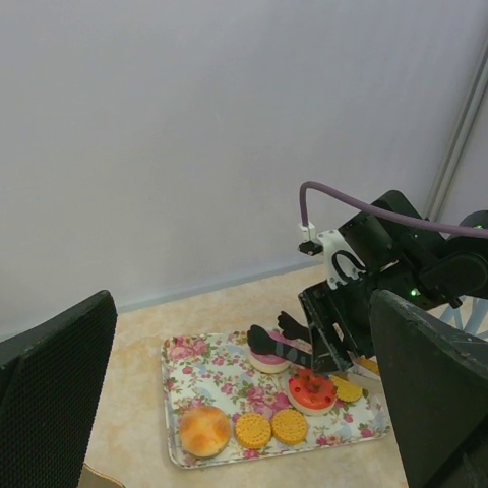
how wide would u say the bun seen at (206, 429) is
Answer:
My estimate is 6.3 centimeters.
